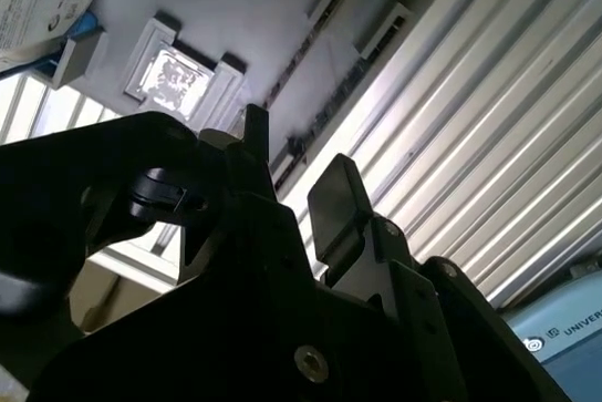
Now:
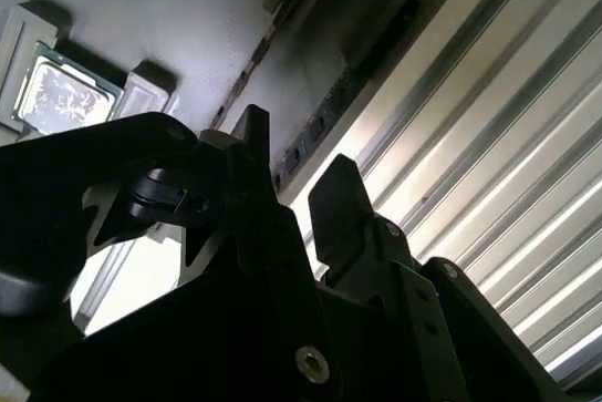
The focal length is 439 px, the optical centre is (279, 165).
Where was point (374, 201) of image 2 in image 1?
[377, 151]
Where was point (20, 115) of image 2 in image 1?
[144, 89]
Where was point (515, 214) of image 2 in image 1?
[475, 161]
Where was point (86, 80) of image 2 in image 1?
[190, 65]
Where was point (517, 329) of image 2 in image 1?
[481, 250]
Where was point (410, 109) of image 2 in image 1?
[401, 86]
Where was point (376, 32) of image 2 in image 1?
[378, 36]
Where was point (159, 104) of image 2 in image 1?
[236, 82]
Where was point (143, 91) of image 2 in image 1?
[227, 73]
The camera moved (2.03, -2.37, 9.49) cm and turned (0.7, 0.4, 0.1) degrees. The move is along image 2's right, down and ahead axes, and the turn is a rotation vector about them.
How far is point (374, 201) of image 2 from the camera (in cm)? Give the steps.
In image 1: (377, 151)
Lens distortion: small
With the camera's turn undone = (377, 151) rotated by (-0.7, -0.4, -0.1) degrees = (374, 156)
Shift in y = 156 - 201 = -45 px
Pixels from centre = 156 - 165 = -9 px
Depth = (focal length * move down - pixels from centre * move ahead) / shift = (439 * (-2.37) - (-9) * 9.49) / (-45) = (-1040.43 - (-85.41)) / (-45) = -955.02 / (-45) = 21.2 cm
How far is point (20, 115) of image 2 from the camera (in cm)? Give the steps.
In image 1: (144, 89)
Lens distortion: small
With the camera's turn undone = (144, 89) rotated by (-0.7, -0.4, -0.1) degrees = (141, 95)
Shift in x = 141 - 20 = 121 px
Pixels from centre = 141 - 279 = -138 px
Depth = (focal length * move right - pixels from centre * move ahead) / shift = (439 * 2.03 - (-138) * 9.49) / 121 = (891.17 - (-1309.62)) / 121 = 2200.79 / 121 = 18.2 cm
